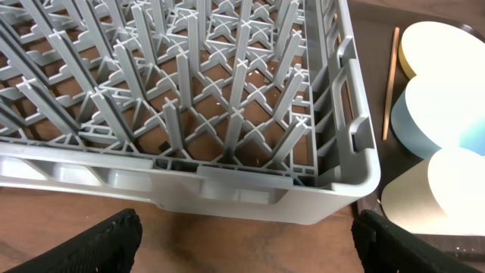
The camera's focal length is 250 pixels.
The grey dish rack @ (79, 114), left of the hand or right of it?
left
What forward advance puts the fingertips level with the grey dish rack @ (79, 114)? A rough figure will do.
17 centimeters
